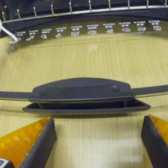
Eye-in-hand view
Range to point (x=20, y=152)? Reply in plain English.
By my estimate, point (x=20, y=152) is 4.0 inches from the camera.
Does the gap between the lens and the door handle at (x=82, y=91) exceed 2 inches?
Yes.
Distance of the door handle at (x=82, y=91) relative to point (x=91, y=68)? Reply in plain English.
The door handle at (x=82, y=91) lies at a distance from point (x=91, y=68) of about 2.6 inches.
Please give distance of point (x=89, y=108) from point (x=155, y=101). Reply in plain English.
Straight-line distance, point (x=89, y=108) to point (x=155, y=101): 2.7 inches.
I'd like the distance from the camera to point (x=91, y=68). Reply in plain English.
The depth of point (x=91, y=68) is 8.0 inches.
